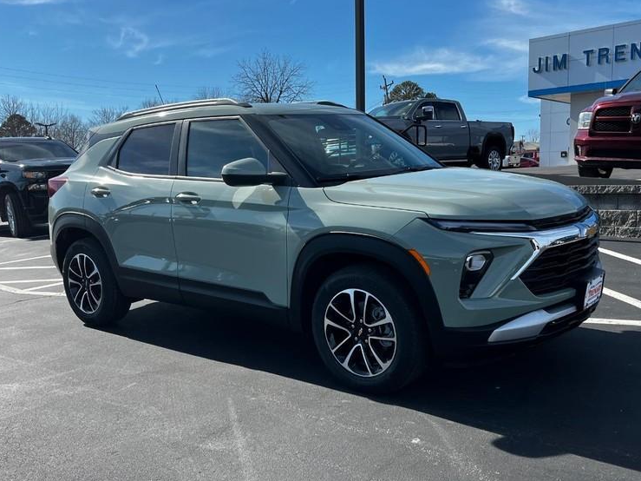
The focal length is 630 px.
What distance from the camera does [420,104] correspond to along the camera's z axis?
13.6 meters

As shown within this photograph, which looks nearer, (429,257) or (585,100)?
(429,257)

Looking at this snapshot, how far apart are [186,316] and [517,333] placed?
3615mm

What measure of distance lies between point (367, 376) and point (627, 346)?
6.86 ft

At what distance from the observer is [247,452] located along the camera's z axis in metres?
3.25

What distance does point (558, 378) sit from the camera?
4045mm

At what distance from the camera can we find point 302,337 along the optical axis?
5273mm

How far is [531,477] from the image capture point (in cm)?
288

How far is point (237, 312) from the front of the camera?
4451mm

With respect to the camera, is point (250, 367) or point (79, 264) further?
point (79, 264)

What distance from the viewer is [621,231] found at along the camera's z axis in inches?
356

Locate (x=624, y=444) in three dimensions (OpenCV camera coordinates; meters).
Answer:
(1.54, 1.03, 3.16)

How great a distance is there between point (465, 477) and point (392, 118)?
11031mm

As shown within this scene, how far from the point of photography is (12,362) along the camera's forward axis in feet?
15.9

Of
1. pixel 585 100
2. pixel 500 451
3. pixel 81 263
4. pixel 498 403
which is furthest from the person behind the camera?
pixel 585 100

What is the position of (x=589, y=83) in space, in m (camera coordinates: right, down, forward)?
(14.69, -8.55, 34.32)

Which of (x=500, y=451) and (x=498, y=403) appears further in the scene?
(x=498, y=403)

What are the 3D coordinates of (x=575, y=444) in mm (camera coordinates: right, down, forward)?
(1297, 1034, 3185)

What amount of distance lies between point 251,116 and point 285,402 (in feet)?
6.61

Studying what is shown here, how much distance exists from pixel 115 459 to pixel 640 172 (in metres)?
15.5

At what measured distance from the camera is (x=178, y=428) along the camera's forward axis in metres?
3.57

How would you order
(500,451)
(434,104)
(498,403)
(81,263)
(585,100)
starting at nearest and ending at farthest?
(500,451) < (498,403) < (81,263) < (434,104) < (585,100)

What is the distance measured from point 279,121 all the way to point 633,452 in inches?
119
